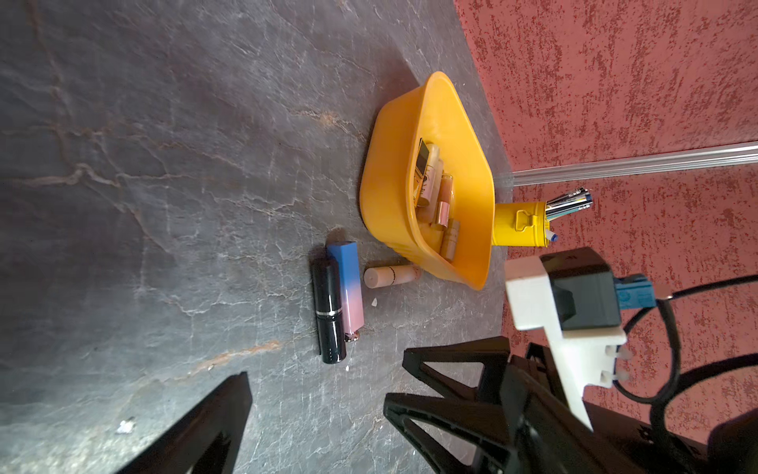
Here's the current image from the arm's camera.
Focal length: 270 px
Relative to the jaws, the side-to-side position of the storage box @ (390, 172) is 0.012 meters to the right.
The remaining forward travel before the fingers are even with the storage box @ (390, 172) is 0.156 meters.
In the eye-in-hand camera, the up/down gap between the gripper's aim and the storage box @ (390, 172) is 0.032 meters up.
